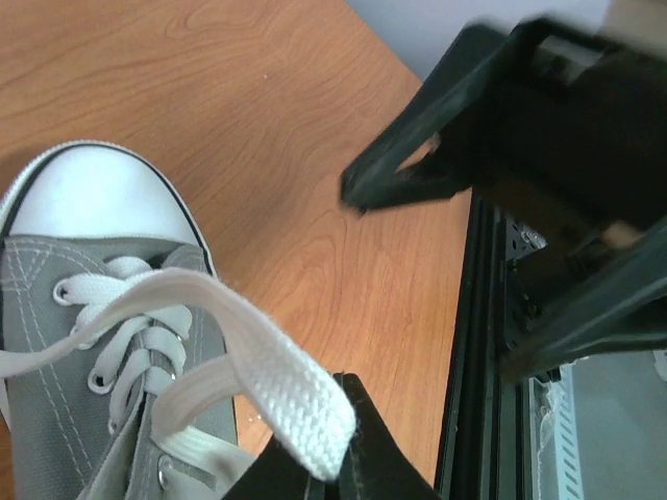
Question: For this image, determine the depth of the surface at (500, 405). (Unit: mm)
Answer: Approx. 330 millimeters

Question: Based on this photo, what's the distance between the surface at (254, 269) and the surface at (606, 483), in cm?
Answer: Approx. 38.4 centimeters

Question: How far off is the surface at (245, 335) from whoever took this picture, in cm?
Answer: Approx. 8.5 centimeters

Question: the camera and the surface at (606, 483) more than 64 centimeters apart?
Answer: No

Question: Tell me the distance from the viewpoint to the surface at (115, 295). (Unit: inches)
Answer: Approx. 5.3 inches

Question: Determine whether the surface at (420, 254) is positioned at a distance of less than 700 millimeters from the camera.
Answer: Yes

